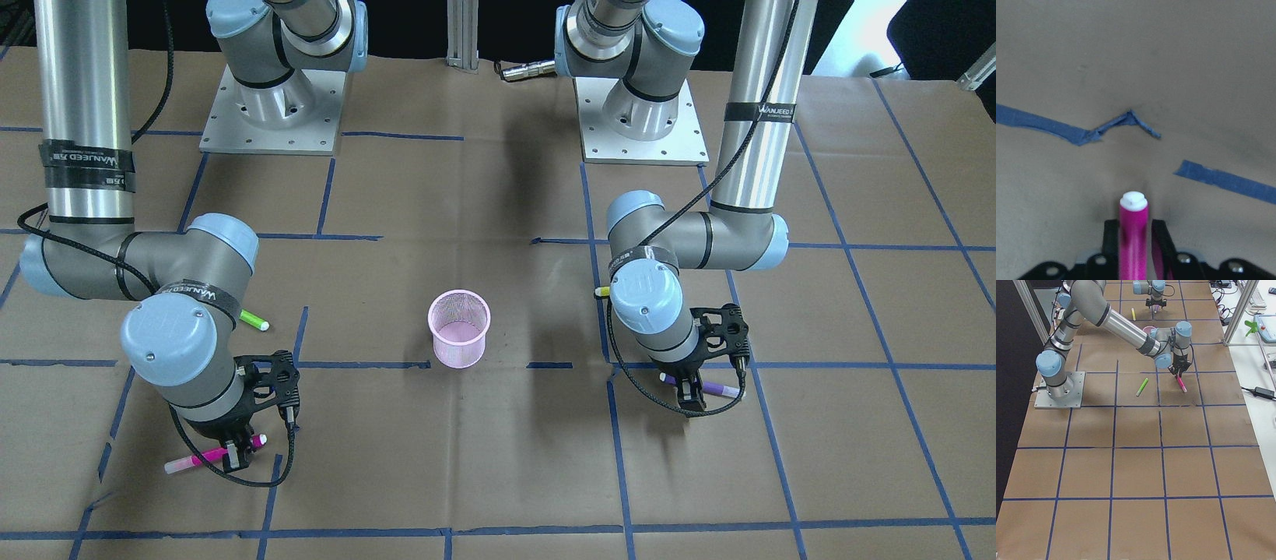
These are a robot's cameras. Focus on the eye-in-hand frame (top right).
tool-frame up/down offset to the pink plastic pen at pixel (x=1134, y=256) (centimetres): down 0.3
